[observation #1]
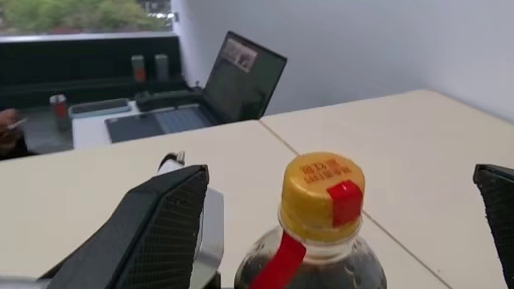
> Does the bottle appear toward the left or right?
right
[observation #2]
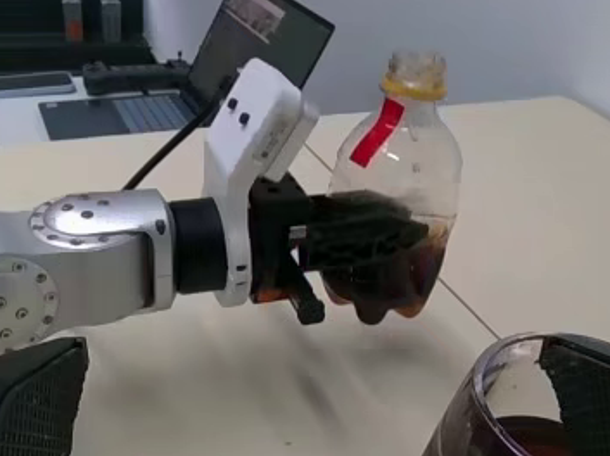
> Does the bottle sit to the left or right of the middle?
right
